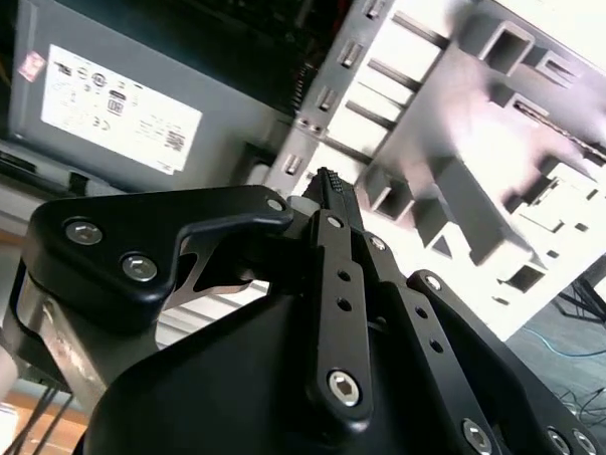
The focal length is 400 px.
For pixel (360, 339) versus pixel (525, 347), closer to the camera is pixel (360, 339).
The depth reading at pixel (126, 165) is 22.3 cm.
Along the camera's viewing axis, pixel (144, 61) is 19.3 cm out.
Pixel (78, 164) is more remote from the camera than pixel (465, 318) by 11.5 cm.
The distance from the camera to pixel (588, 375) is 181.1 cm.
